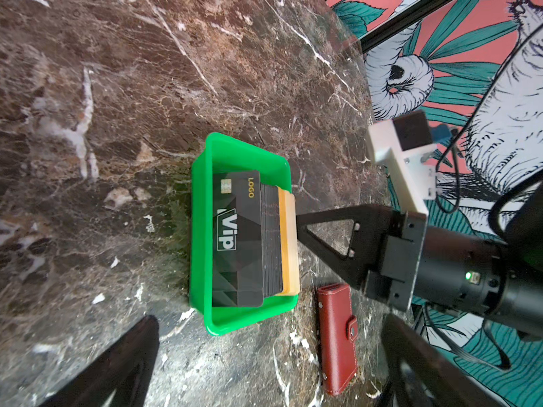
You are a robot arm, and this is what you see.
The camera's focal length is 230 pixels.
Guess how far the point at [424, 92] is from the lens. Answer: 60.1cm.
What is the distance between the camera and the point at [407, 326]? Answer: 8.3cm.
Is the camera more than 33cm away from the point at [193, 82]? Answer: No.
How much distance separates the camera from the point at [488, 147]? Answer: 52.9cm.
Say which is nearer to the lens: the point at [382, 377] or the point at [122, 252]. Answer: The point at [122, 252].
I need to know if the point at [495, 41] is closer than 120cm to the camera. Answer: Yes.
